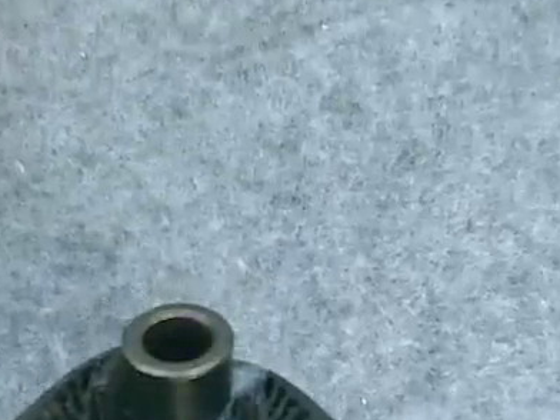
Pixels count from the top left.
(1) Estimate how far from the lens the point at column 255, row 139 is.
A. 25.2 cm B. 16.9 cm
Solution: B.
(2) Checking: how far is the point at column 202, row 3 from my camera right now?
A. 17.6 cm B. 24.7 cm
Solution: A.
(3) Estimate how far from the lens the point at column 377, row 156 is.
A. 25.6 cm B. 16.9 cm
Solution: B.
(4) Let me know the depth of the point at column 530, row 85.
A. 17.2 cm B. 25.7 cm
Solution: A.
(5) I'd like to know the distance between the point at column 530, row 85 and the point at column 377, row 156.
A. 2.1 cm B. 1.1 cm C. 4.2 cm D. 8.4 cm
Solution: C.
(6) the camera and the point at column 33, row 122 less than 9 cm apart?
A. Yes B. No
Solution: B.
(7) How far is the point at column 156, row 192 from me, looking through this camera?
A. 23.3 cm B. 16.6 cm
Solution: B.
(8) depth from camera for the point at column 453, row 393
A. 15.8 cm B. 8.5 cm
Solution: A.
